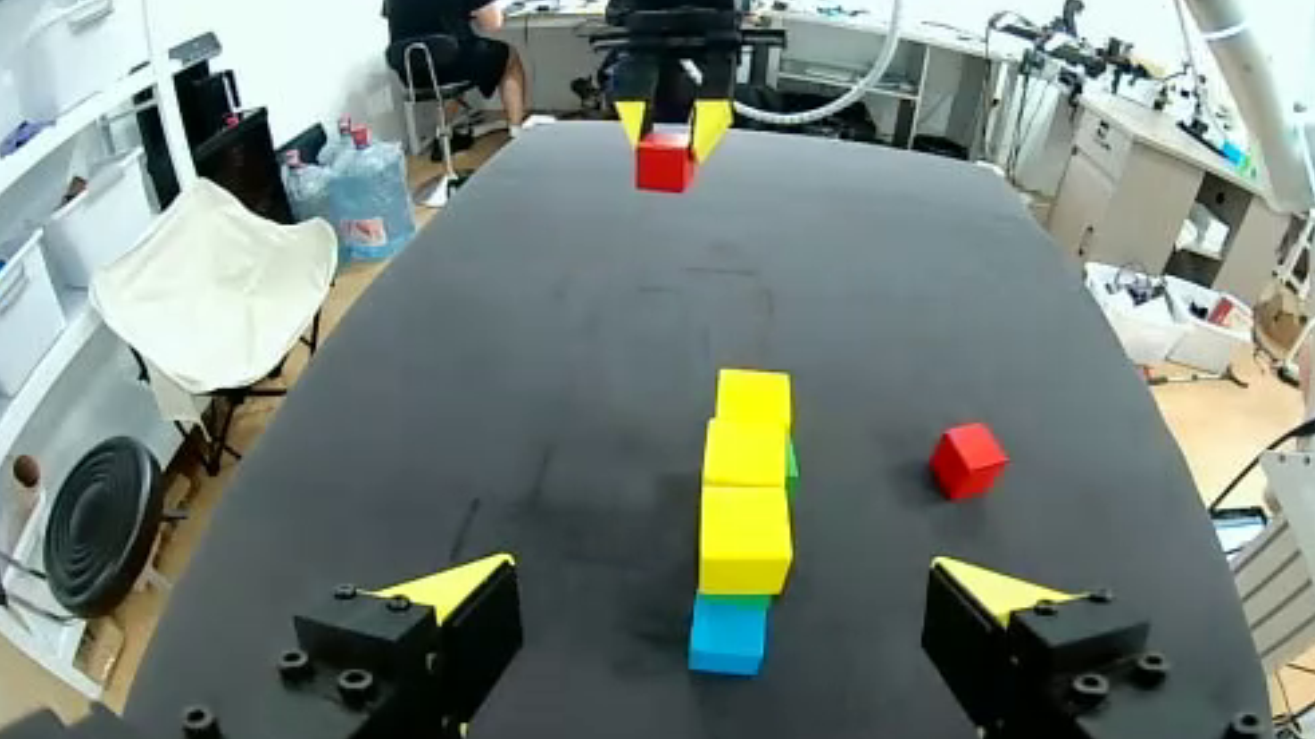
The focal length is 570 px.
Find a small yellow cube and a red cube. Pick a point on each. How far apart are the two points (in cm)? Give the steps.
Small yellow cube: pixel (743, 453), depth ≈ 21.2 cm
Red cube: pixel (970, 461), depth ≈ 28.8 cm
Offset in the image plane ≈ 13.2 cm
Depth offset = 28.8 − 21.2 = 7.6 cm
Straight-line distance = √(offset in the image plane² + depth offset²) = √(13.2² + 7.6²) = 15.2 cm
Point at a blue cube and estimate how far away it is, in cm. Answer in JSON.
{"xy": [727, 643], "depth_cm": 20.9}
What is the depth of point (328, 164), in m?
1.605
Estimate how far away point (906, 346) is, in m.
0.409
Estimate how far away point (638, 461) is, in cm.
31.5
